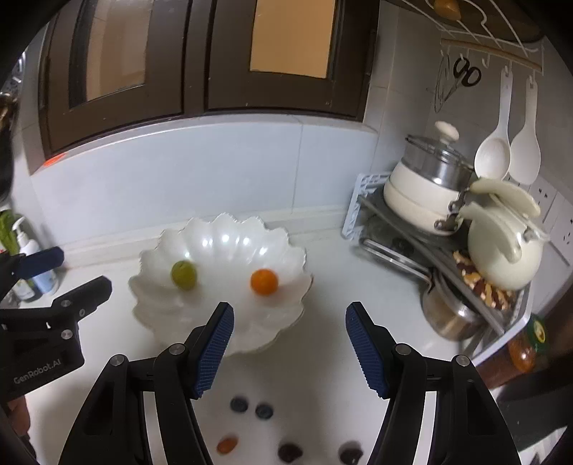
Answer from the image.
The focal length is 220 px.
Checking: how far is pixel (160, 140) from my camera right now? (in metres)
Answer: Around 0.294 metres
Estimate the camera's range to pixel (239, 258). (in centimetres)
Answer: Around 41.4 centimetres
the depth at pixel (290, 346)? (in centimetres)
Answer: Around 30.2 centimetres
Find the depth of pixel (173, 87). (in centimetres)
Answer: Around 28.6 centimetres
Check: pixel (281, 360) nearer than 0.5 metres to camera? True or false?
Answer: True
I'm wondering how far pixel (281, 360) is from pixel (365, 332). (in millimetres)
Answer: Around 240 millimetres
